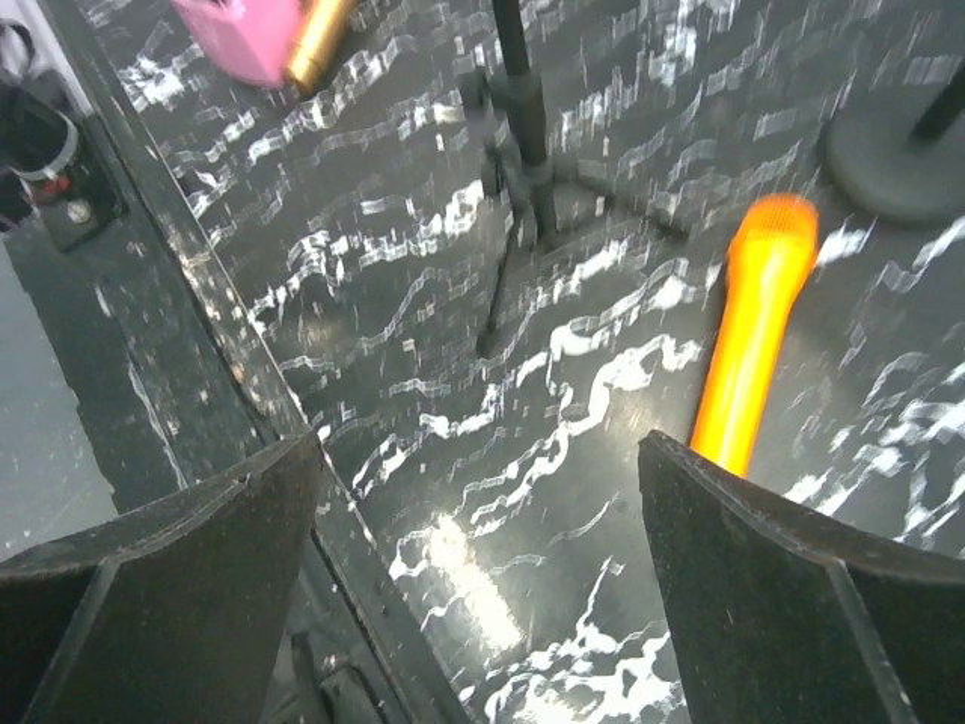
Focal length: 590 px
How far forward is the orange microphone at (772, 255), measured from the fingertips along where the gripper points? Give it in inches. Roughly 7.4 inches.
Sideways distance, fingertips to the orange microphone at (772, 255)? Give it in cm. 16.8 centimetres right.
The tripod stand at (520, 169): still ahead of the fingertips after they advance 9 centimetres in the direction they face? Yes.
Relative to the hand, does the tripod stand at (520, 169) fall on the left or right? Right.
